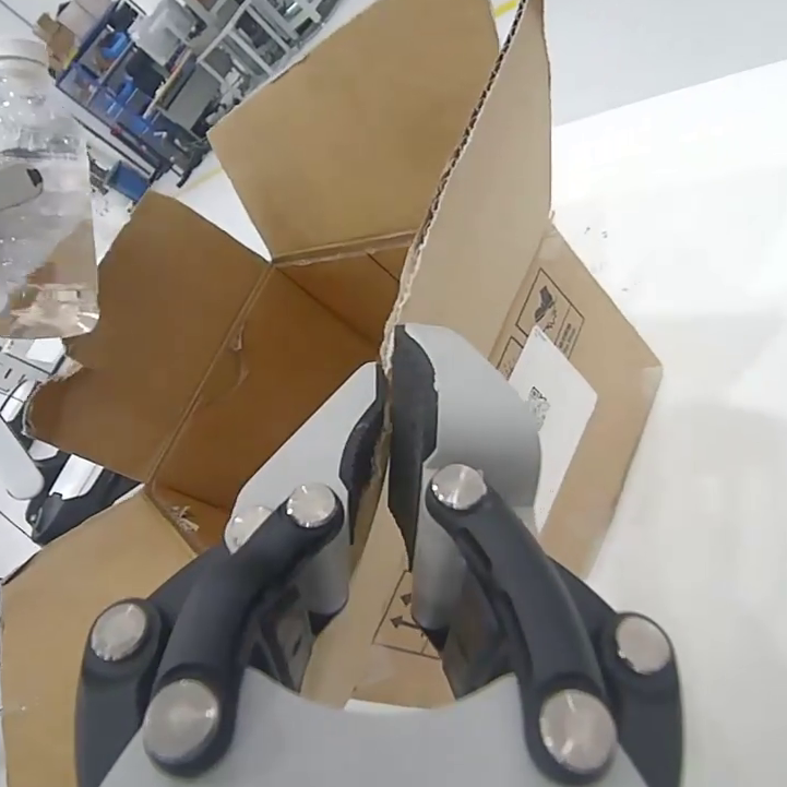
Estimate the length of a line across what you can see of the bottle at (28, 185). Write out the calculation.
Real size: about 18.3 cm
Edge pixels: (16, 37), (41, 337)
Apparent size = sqrt((41 - 16)^2 + (337 - 37)^2) = 301 px
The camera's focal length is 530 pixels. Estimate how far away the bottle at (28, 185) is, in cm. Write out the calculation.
Distance = focal length * real size / apparent size = 530 * 18.3 / 301 = 32.2 cm
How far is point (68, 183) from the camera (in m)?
0.316
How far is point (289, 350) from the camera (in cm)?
48.6
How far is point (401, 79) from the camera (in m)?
0.272
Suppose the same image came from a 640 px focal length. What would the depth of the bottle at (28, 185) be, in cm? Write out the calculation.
Distance = focal length * real size / apparent size = 640 * 18.3 / 301 = 38.9 cm
